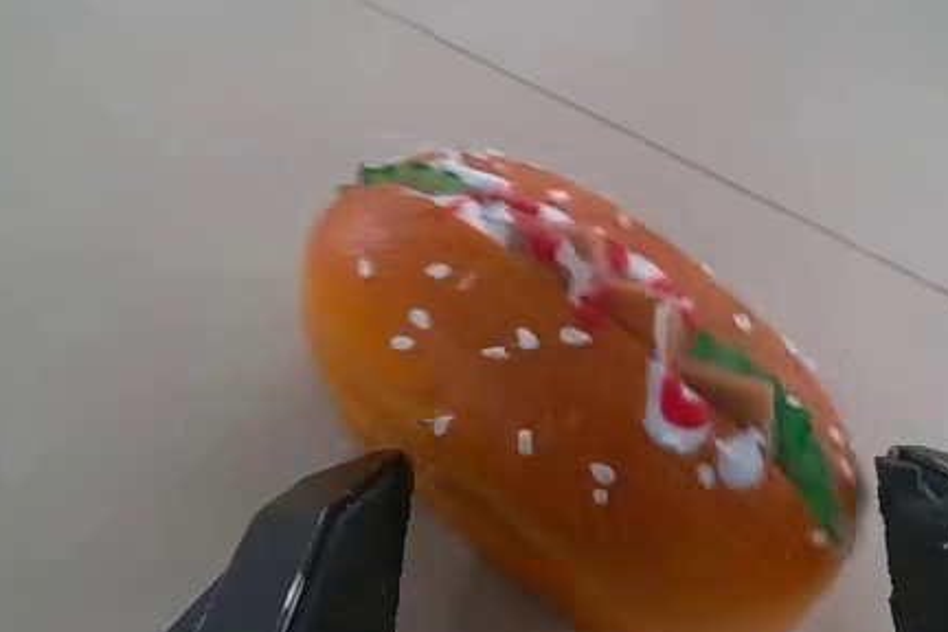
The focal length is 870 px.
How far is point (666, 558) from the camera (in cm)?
9.4
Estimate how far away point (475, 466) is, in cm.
9.7
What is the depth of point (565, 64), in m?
0.190
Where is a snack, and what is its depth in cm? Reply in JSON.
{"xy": [641, 450], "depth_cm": 9.3}
